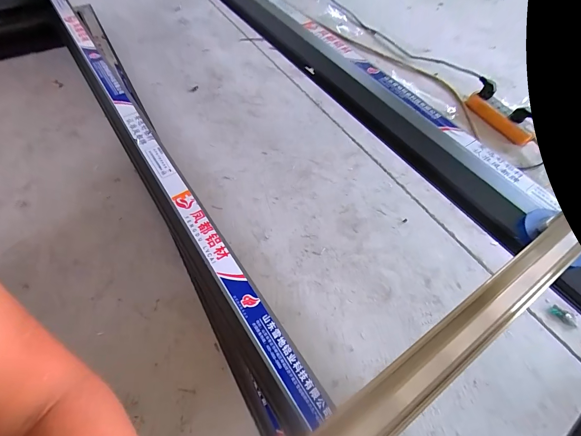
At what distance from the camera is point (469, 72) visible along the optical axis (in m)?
0.810

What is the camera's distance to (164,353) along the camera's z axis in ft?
1.381

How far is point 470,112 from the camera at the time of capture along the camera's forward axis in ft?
2.533

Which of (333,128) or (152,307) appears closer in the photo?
(152,307)

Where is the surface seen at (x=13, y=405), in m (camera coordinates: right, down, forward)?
(-0.185, 0.125, 0.184)

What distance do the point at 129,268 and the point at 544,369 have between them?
2.313 ft

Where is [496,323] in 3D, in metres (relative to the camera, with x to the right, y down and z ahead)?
(0.164, 0.084, 0.220)

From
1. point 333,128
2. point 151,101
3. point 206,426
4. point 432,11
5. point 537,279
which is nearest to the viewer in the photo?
point 537,279

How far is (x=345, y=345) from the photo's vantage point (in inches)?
17.72

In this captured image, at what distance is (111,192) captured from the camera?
57.5 centimetres

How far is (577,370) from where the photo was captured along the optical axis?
0.443 m

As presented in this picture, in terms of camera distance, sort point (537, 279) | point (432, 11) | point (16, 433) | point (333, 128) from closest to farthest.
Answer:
point (16, 433) < point (537, 279) < point (333, 128) < point (432, 11)

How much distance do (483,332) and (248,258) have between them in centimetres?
36.9

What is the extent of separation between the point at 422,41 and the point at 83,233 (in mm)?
1407

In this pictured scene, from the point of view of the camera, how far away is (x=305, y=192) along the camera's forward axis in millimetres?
584

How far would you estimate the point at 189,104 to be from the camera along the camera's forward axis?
73.6 cm

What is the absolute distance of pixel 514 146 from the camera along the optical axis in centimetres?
70.1

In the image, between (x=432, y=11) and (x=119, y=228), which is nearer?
(x=119, y=228)

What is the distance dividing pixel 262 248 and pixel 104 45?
696mm

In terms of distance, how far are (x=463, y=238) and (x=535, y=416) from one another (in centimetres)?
29.2

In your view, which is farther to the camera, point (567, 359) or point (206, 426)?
point (567, 359)

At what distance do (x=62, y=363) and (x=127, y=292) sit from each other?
25.8 centimetres

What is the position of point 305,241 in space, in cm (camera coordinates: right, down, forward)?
(2.8, 4.5, 52.6)
